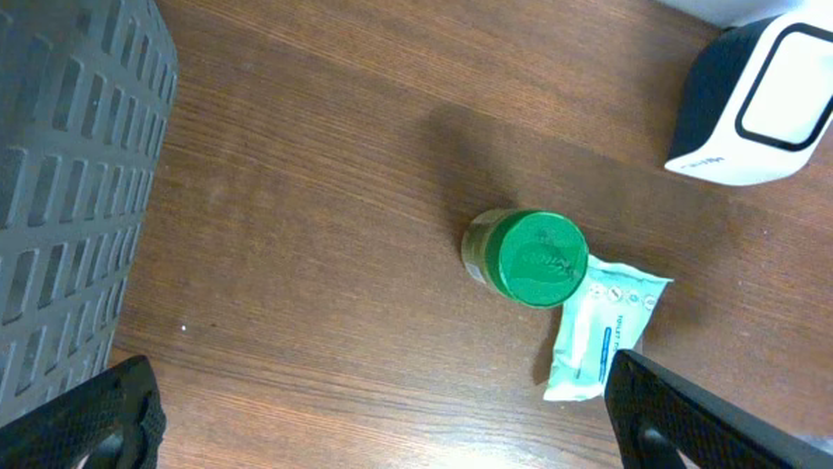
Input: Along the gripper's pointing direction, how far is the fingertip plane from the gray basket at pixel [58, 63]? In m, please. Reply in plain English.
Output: For the fingertips to be even with the gray basket at pixel [58, 63], the arm must advance 0.097 m.
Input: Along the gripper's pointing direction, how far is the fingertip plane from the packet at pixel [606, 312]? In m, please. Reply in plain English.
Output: For the fingertips to be even with the packet at pixel [606, 312], the arm must advance 0.239 m.
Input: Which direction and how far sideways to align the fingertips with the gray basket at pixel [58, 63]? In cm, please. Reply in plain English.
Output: The horizontal offset in the image from the tool tip to the gray basket at pixel [58, 63] is 11.6 cm to the left.
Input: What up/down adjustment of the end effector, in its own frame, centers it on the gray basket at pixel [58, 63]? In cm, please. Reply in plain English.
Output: In the gripper's frame, the vertical correction needed to align with the gray basket at pixel [58, 63] is 5.1 cm up.
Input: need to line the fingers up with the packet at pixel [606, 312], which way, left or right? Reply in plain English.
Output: Compared with the jaws, the packet at pixel [606, 312] is off to the right.
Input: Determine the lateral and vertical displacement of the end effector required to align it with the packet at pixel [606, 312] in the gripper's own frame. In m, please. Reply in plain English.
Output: To line the gripper up with the packet at pixel [606, 312] in its own frame, it should move 0.187 m to the right and 0.169 m down.
